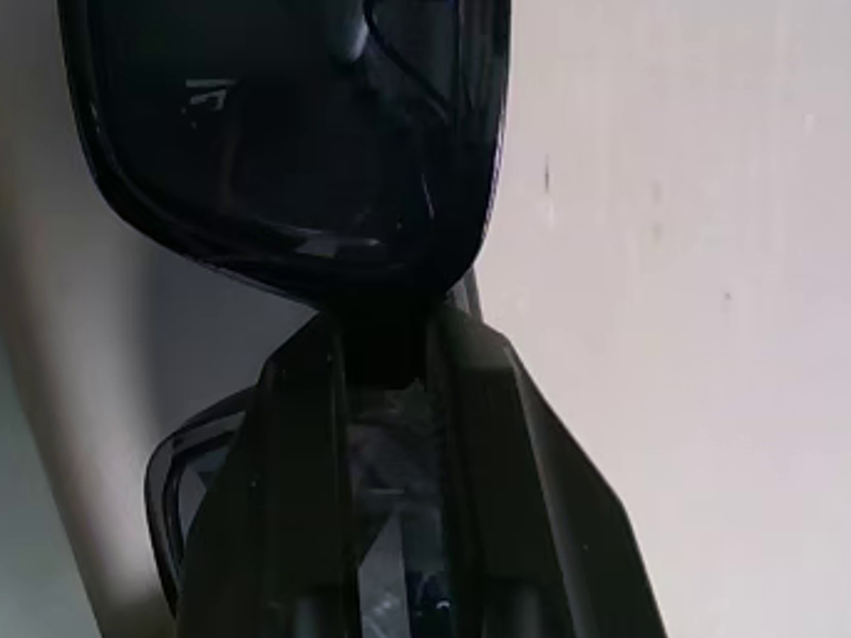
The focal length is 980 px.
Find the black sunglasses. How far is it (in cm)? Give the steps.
Position in the image: (291, 23)
Endpoints: (60, 7), (509, 7)
Size in pixels = 509 - 60 = 449 px
True size ~ 5.4 cm
Depth = focal length * true size / size in pixels = 980 * 5.4 / 449 = 11.8 cm
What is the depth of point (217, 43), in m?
0.118
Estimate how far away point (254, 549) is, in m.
0.091
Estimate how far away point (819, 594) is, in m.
0.321
